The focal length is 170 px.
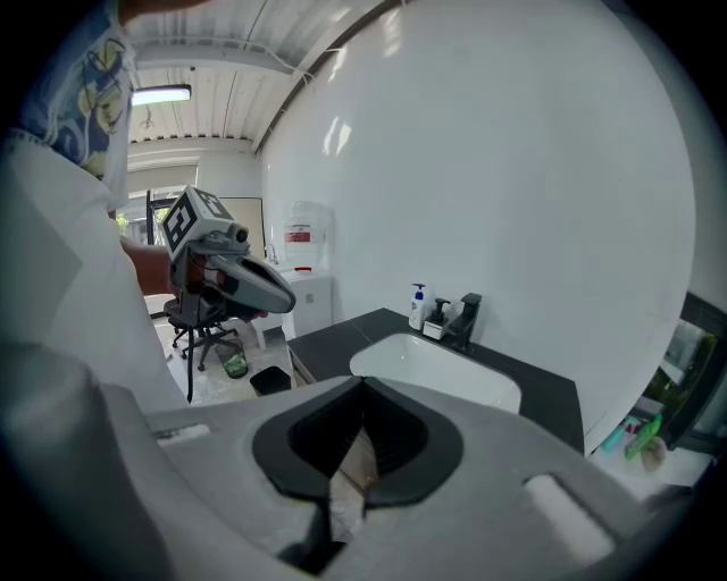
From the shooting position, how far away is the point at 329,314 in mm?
1138

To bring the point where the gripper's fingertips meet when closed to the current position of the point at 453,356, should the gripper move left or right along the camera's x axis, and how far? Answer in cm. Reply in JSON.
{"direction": "right", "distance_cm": 28.2}

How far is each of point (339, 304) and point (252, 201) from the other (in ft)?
8.198

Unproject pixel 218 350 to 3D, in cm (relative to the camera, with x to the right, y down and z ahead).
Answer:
(-114.4, 46.6, 106.3)

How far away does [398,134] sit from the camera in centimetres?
56.4

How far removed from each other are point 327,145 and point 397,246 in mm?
860

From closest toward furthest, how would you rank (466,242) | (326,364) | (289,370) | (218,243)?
1. (218,243)
2. (326,364)
3. (466,242)
4. (289,370)

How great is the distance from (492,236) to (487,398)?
0.476 meters

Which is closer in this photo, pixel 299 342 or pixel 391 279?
pixel 299 342

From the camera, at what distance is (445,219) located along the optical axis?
1.735 ft

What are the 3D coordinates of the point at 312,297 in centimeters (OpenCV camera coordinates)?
(-31.7, 4.4, 101.9)

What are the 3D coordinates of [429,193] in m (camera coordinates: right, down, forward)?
(0.233, -0.350, 0.547)

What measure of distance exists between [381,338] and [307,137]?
155.0 centimetres

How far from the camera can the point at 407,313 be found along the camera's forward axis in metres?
0.718

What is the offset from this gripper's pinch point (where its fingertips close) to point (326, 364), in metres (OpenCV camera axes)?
(-0.095, 0.145, 0.324)

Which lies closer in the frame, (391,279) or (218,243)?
(218,243)

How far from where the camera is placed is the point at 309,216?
0.926 m

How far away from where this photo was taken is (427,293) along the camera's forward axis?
63.3cm

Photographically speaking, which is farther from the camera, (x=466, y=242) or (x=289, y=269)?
(x=289, y=269)

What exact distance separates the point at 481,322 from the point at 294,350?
0.595 metres

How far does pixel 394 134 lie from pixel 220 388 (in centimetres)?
193.5

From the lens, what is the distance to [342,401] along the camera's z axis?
81mm

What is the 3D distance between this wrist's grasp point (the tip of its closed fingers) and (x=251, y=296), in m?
0.134

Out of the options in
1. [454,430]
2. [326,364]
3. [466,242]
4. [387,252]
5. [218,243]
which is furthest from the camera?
[387,252]

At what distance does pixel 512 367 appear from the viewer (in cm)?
38.8

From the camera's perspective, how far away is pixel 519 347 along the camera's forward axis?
410 mm

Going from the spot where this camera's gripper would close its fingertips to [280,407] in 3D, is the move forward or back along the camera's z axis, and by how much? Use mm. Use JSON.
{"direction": "back", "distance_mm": 44}
